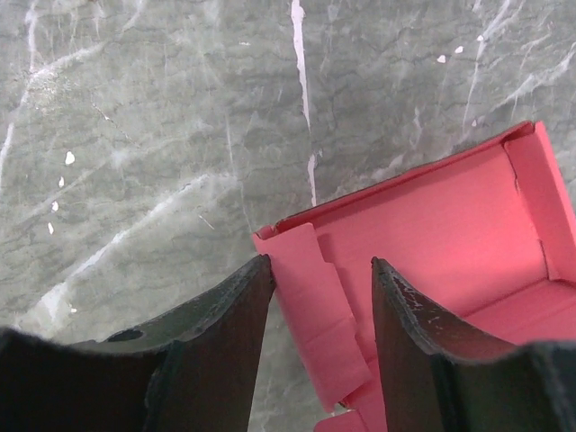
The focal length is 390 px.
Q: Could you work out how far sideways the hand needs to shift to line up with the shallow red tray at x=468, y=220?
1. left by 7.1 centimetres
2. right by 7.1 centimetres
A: 2
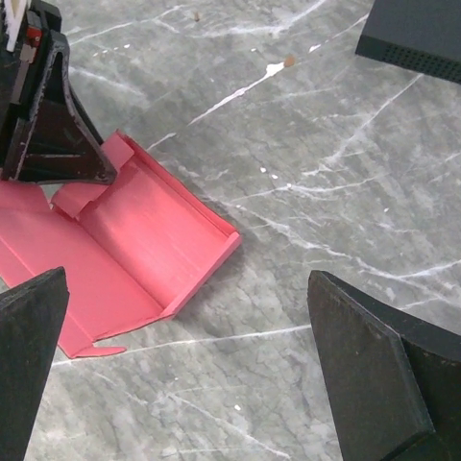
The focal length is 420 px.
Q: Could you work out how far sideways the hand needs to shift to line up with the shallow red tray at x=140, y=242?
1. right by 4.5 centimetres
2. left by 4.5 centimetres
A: 2
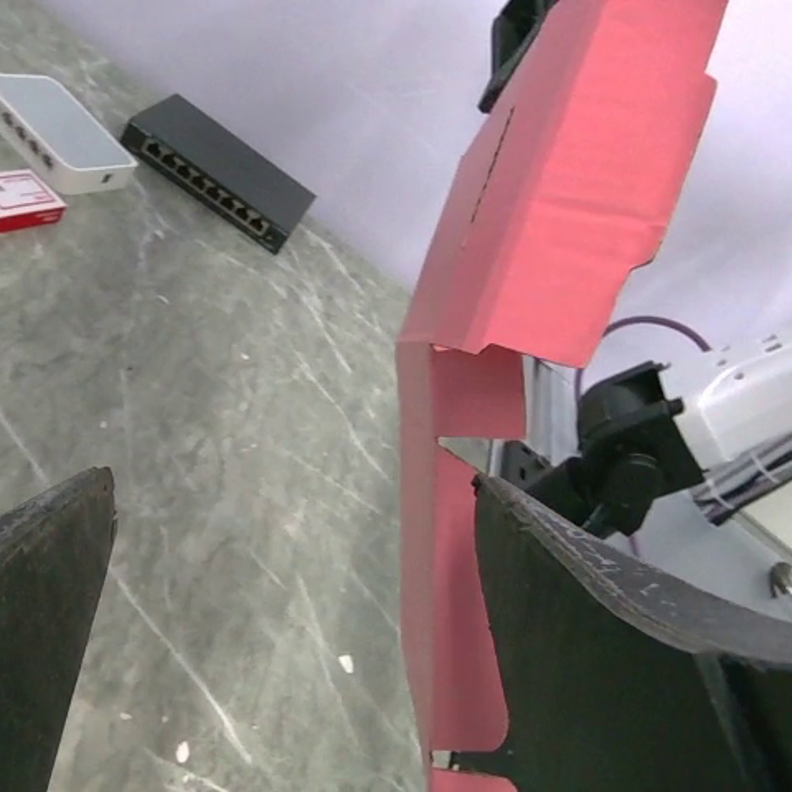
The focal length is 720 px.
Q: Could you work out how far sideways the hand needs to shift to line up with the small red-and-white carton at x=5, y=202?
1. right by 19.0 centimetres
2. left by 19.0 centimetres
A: 2
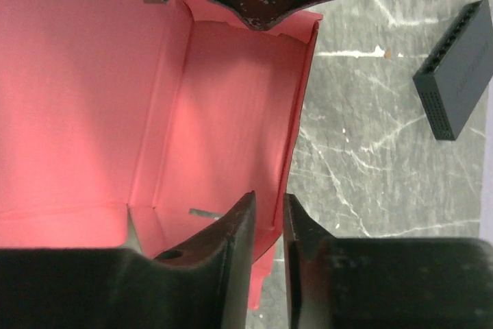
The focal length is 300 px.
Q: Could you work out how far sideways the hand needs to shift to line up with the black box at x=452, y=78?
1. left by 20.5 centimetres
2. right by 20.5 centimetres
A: 2
